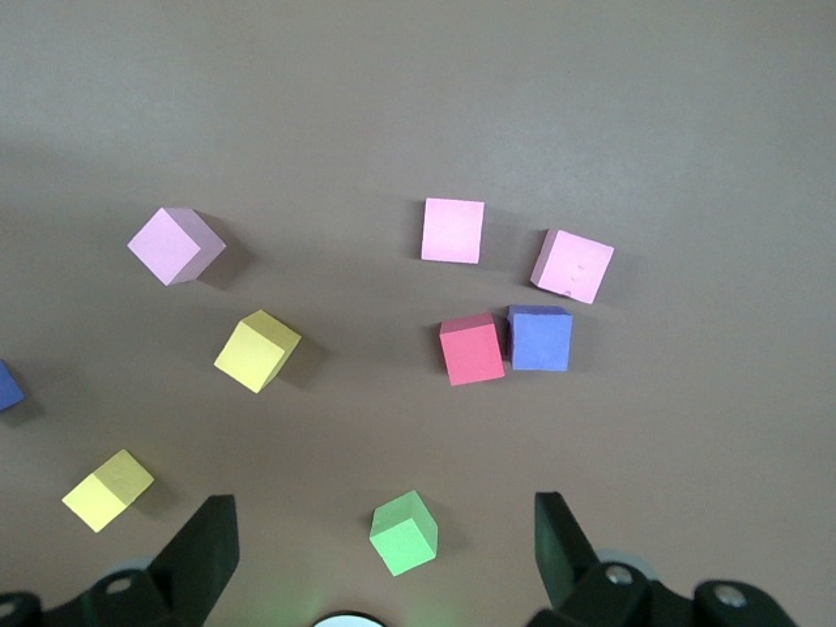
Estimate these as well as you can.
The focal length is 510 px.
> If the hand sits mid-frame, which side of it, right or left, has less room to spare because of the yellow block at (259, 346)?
left
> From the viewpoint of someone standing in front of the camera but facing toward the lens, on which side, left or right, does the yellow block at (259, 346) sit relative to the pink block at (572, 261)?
right
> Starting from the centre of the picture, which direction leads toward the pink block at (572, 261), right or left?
right
